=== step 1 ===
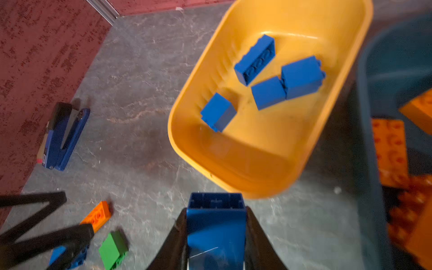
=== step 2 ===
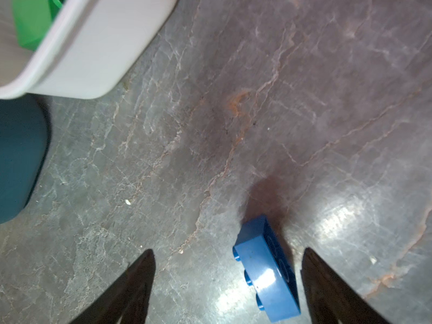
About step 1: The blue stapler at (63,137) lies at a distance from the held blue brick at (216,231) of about 0.462 m.
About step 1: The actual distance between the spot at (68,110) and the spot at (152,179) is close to 0.291 m.
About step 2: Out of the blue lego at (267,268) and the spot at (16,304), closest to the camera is the blue lego at (267,268).
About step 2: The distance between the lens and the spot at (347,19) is 0.107 m.
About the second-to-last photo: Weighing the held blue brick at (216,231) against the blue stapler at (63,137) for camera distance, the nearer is the held blue brick.
